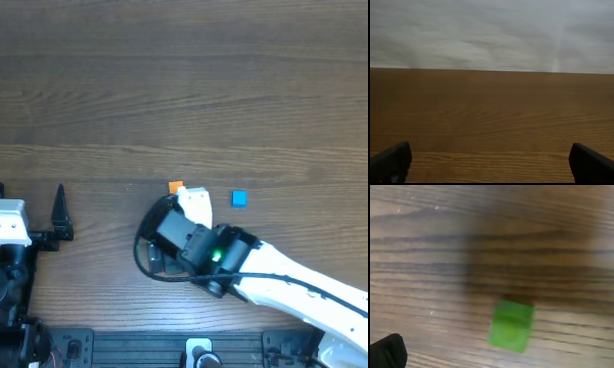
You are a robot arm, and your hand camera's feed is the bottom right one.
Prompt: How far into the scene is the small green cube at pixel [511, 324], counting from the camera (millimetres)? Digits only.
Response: 151

